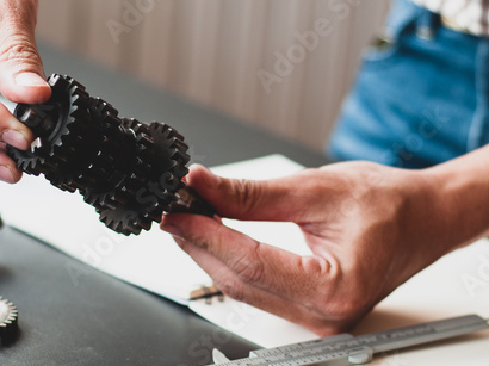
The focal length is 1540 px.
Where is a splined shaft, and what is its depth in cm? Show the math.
Pixel: (107, 157)
Edge pixels: (17, 105), (212, 215)
Apparent span = √((212 − 17)² + (215 − 105)²) = 224 px
Physical span ≈ 12.2 cm
Distance from the camera = focal length × physical span / apparent span = 1540 × 12.2 / 224 = 83.9 cm
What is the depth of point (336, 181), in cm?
92.1
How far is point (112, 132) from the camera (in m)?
0.83
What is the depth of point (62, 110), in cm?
82.2
